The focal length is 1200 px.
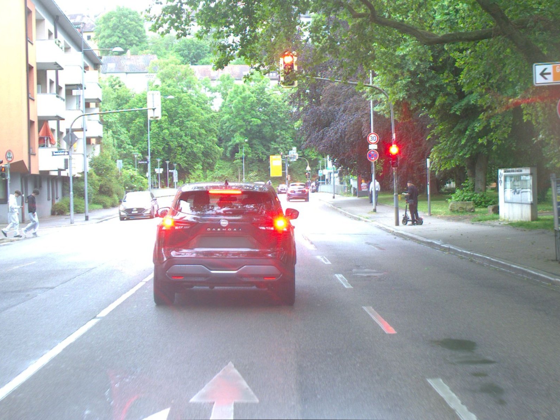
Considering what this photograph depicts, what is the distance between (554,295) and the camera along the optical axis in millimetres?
17519

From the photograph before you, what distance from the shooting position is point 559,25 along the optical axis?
32.7 meters

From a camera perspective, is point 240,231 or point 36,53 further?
point 36,53

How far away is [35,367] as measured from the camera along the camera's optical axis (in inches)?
403

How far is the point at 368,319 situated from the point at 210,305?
88.4 inches

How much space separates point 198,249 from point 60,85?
53739 millimetres

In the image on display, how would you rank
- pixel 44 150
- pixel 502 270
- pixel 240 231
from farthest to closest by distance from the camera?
pixel 44 150 → pixel 502 270 → pixel 240 231

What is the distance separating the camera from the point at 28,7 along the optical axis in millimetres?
56169

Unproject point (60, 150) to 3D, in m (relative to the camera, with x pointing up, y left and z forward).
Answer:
(3.05, 11.35, 62.00)

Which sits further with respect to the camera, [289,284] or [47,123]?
[47,123]

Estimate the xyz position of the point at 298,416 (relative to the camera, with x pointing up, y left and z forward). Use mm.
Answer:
(-1395, -127, 8161)

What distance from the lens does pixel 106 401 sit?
28.7ft

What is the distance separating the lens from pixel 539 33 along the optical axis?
33.0 m

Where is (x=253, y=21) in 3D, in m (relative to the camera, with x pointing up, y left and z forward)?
(5.39, 0.75, 34.45)

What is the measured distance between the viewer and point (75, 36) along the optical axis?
74778 millimetres

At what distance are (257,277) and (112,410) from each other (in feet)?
20.7

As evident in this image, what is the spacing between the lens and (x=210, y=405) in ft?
27.9

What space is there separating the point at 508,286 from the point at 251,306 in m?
5.13

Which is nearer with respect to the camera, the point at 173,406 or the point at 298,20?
the point at 173,406

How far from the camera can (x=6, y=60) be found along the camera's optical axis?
56.1 metres

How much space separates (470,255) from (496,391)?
18.7 m

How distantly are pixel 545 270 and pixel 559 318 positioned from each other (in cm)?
662

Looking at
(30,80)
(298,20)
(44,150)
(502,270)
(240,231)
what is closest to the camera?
(240,231)
